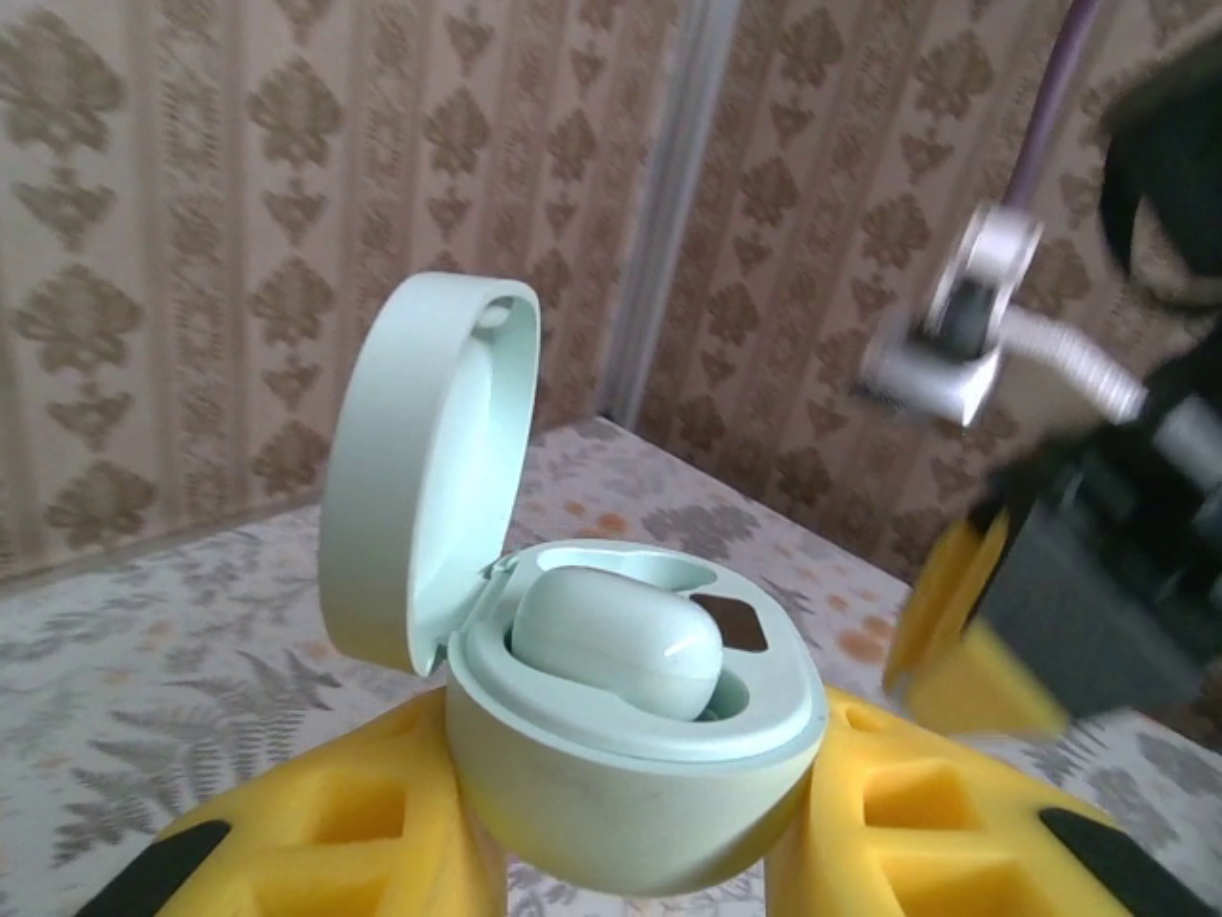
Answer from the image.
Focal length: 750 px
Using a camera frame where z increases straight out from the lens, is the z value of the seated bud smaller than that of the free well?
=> yes
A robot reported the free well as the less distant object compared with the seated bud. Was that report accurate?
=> no
